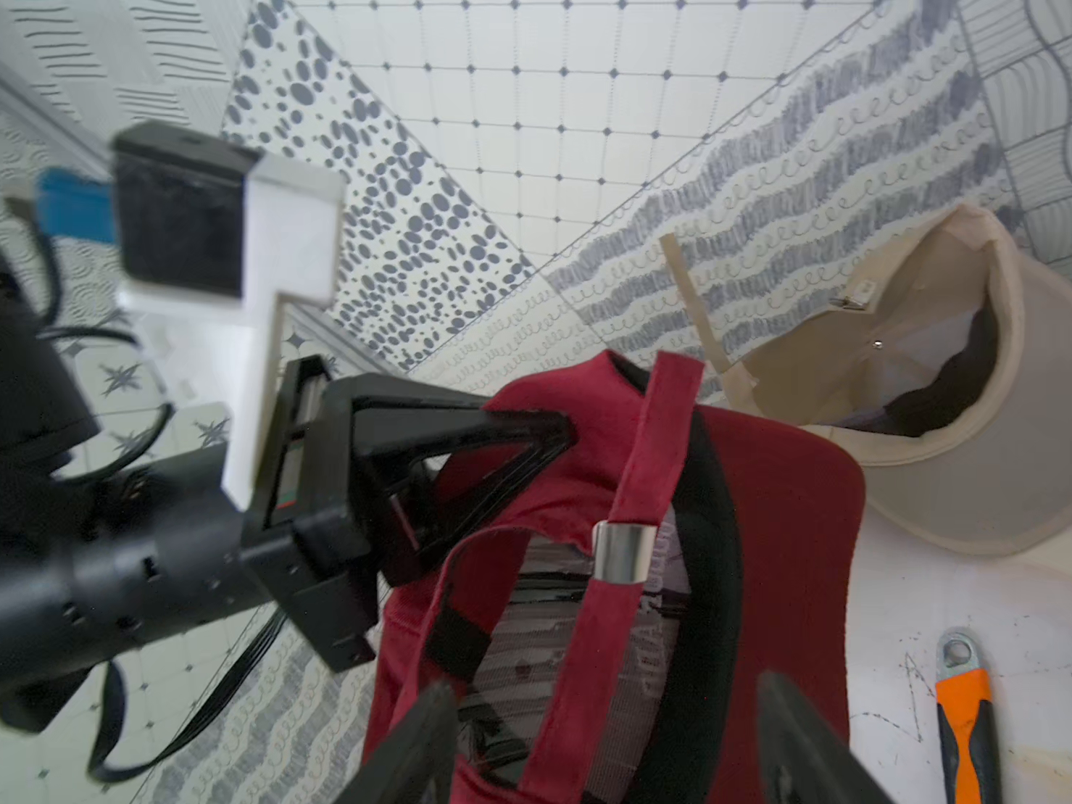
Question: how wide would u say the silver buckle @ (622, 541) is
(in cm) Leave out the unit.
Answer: 1.8

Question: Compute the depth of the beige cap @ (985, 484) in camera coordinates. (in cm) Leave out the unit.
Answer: 33.6

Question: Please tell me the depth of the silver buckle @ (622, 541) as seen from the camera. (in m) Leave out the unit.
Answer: 0.151

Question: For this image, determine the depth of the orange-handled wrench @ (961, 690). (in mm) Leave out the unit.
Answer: 294

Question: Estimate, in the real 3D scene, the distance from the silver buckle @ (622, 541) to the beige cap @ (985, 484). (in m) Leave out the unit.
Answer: 0.319

